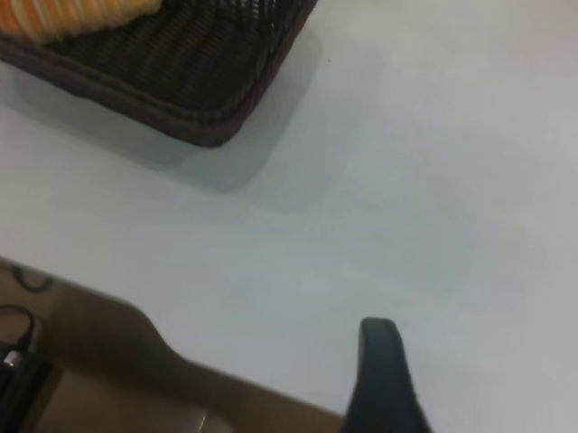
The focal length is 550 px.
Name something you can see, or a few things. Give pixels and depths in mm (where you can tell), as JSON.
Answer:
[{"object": "bread", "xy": [73, 13], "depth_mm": 472}, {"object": "dark cable", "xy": [32, 327]}]

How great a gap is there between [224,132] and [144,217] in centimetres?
10.8

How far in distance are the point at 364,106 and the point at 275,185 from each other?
4.54 inches

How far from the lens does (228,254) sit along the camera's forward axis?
44.3 cm

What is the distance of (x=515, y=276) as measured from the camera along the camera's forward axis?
0.444m

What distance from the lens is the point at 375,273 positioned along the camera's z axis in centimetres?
44.1

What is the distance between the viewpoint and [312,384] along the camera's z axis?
0.406 m

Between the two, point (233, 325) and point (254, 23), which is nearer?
point (233, 325)

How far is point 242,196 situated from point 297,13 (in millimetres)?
151

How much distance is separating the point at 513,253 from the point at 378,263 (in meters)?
0.111

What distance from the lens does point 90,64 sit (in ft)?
1.645

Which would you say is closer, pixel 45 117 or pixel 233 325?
pixel 233 325

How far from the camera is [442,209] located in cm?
46.5

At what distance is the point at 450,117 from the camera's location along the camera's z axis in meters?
0.502

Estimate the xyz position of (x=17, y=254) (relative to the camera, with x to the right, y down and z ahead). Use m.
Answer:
(-0.210, 0.027, 0.437)

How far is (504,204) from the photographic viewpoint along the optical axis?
0.470m

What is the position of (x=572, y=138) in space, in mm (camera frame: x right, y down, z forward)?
(258, -74, 497)
